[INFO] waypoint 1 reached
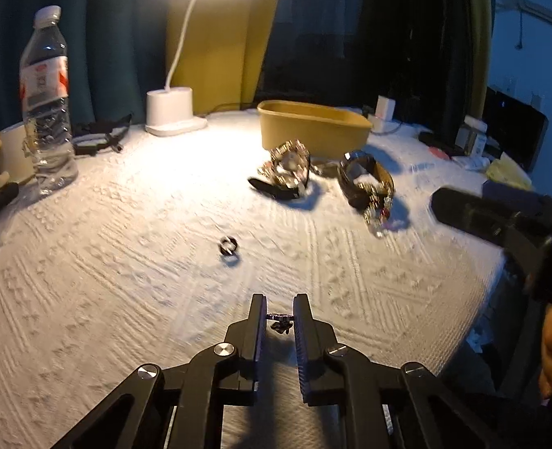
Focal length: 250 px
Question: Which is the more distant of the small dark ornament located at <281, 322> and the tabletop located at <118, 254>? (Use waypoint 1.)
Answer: the tabletop

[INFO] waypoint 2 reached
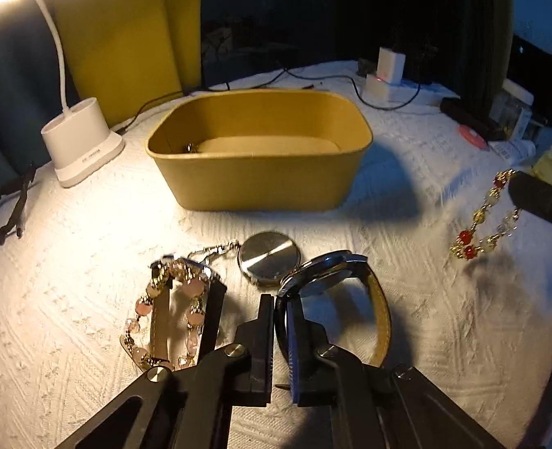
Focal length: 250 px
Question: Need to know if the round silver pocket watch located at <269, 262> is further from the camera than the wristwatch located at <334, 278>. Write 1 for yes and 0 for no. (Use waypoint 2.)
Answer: 1

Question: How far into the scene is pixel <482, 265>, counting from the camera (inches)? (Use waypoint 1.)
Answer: ~7.2 in

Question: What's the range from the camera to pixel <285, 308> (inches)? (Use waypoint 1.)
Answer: ~5.3 in

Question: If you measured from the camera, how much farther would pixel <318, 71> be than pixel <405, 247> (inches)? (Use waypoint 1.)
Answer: ~22.2 in

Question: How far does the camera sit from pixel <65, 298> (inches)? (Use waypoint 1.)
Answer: ~4.4 in

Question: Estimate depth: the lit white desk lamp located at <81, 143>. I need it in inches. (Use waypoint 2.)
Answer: ~9.6 in

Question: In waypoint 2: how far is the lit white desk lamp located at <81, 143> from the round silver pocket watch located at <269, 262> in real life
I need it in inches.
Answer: ~11.7 in

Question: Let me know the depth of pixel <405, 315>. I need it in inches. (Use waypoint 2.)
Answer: ~5.1 in

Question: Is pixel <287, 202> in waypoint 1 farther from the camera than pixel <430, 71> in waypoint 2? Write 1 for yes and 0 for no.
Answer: 0

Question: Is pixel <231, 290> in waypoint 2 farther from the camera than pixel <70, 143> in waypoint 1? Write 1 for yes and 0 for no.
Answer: 0

